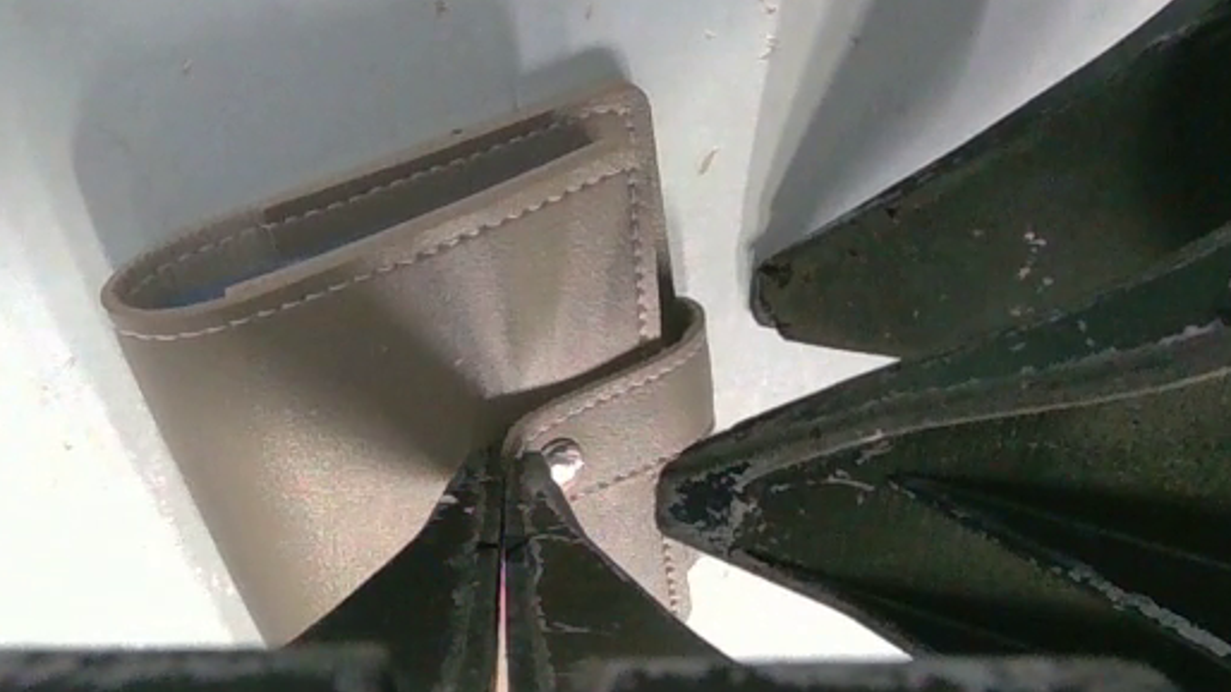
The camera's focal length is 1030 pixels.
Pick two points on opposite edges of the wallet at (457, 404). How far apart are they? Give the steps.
True size ≈ 8.0 cm
Edge pixels: (187, 481), (703, 334)
Size in pixels = √((703 - 187)² + (481 - 334)²) = 537 px
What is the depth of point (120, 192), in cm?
12.8
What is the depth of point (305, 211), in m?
0.138
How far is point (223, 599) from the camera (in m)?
0.168
